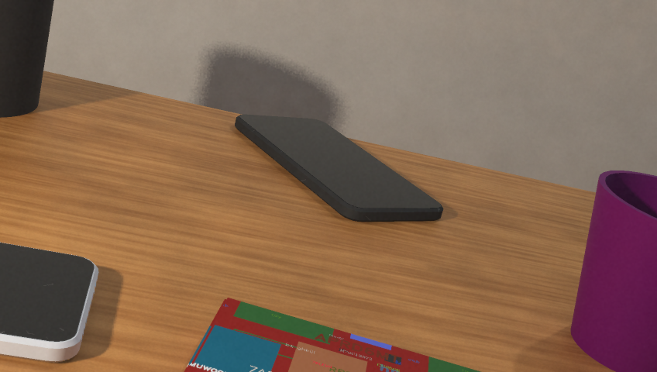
What depth would a depth sensor at the camera report for the spot at pixel (620, 371)?
A) 922 mm B) 421 mm
B)
What's the camera depth reading for the spot at pixel (17, 91)?
A) 527 mm B) 284 mm C) 153 mm
A)
Which is the closer of the two, the phone at (338, 170) or the spot at pixel (221, 296)?
A) the phone at (338, 170) B) the spot at pixel (221, 296)
B)
Determine whether the spot at pixel (283, 304) is positioned farther from the camera than the spot at pixel (30, 152).
A) No B) Yes
A)
What's the depth to the spot at pixel (25, 301)?
A) 679 mm B) 337 mm
B)
I want to know how far the spot at pixel (335, 351) is from the camera.
A) 160 mm B) 74 mm C) 345 mm
C)
Give an estimate of the distance between the spot at pixel (221, 296) and the phone at (338, 170).
A) 184 mm B) 401 mm
A)
